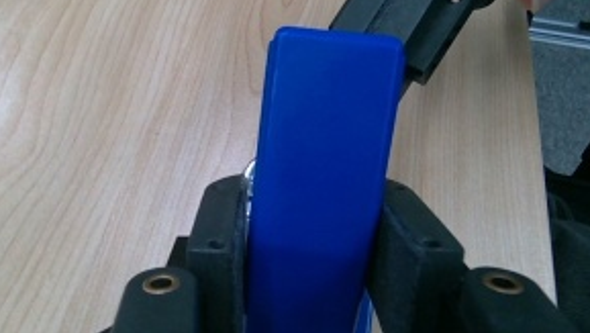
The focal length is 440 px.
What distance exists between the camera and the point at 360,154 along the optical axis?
72mm

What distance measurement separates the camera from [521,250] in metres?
0.18

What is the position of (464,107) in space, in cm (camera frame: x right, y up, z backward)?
(8.0, 2.8, -22.0)

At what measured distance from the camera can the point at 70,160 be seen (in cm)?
18.9

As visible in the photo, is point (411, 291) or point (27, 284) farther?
point (27, 284)

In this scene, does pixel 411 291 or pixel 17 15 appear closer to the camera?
pixel 411 291

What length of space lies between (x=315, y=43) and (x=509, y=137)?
0.17 m

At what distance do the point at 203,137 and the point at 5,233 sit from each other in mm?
91

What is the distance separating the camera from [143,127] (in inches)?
7.91

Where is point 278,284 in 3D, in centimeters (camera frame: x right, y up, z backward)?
(-0.3, -2.1, -7.9)

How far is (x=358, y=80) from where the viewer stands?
0.07 m

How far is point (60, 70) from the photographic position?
21.7cm

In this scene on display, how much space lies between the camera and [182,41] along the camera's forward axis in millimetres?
232

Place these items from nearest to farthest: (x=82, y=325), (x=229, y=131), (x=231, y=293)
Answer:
(x=231, y=293)
(x=82, y=325)
(x=229, y=131)

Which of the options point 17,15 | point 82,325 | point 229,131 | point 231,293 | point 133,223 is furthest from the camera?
point 17,15

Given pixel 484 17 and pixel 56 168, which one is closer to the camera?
pixel 56 168

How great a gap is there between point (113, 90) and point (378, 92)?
0.17m

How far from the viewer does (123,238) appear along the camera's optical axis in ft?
0.56

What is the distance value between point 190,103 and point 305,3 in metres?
0.09

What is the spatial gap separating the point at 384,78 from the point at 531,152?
0.17 metres

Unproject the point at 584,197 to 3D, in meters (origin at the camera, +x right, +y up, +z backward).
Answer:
(0.228, -0.025, -0.368)

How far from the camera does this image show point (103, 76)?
21.6cm
